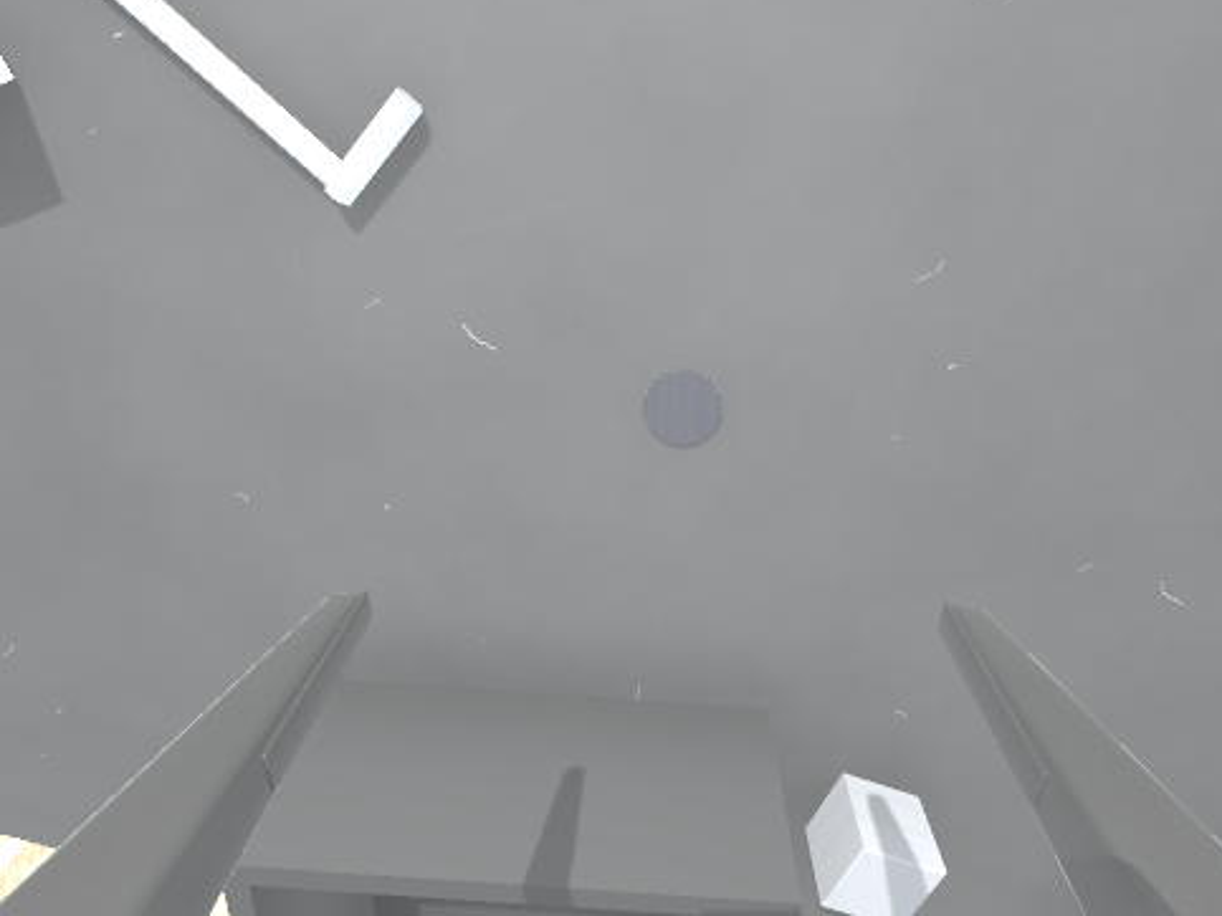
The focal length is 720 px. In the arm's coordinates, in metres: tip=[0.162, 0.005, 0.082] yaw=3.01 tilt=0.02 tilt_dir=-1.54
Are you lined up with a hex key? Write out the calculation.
Hex key: pixel (244, 89)
Where the gripper would land: (659, 375)
Offset right in the image ≈ -0.108 m
Offset up in the image ≈ 0.077 m
Image right, in the arm's axes = (cos(yaw), sin(yaw)) = (cos(3.01), sin(3.01)) = (-0.991, 0.131)
Image up, in the arm's axes = (-sin(yaw), cos(yaw)) = (-0.131, -0.991)
Move = offset right · image right + offset up · image up = -0.108 · (-0.991, 0.131) + 0.077 · (-0.131, -0.991) = (0.097, -0.090) m
New position = tip + move = (0.162, 0.005) + (0.097, -0.090) = (0.259, -0.085) m
Distance to move = √(0.097² + (-0.090)²) = 0.132 m
Lined up (within 0.02 m)? 0.132 ≥ 0.02, so no
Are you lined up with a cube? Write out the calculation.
Cube: pixel (874, 851)
Where the gripper would land: (659, 375)
Offset right in the image ≈ 0.079 m
Offset up in the image ≈ -0.163 m
Image right, in the arm's axes = (cos(yaw), sin(yaw)) = (cos(3.01), sin(3.01)) = (-0.991, 0.131)
Image up, in the arm's axes = (-sin(yaw), cos(yaw)) = (-0.131, -0.991)
Move = offset right · image right + offset up · image up = 0.079 · (-0.991, 0.131) + (-0.163) · (-0.131, -0.991) = (-0.057, 0.172) m
New position = tip + move = (0.162, 0.005) + (-0.057, 0.172) = (0.105, 0.177) m
Distance to move = √((-0.057)² + 0.172²) = 0.181 m
Lined up (within 0.02 m)? 0.181 ≥ 0.02, so no
